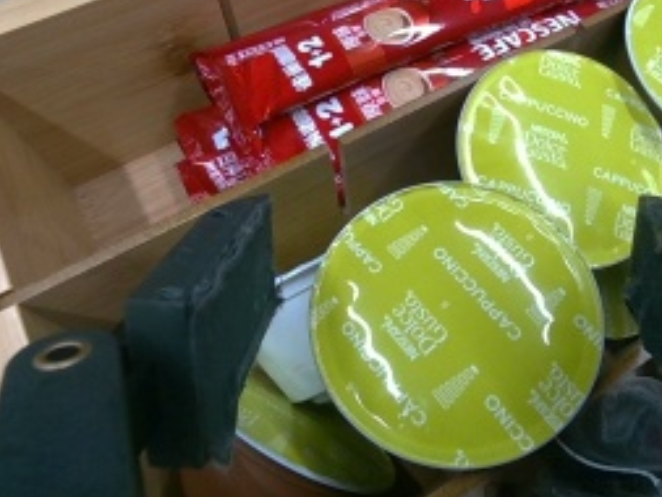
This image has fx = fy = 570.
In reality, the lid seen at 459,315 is five centimetres wide.
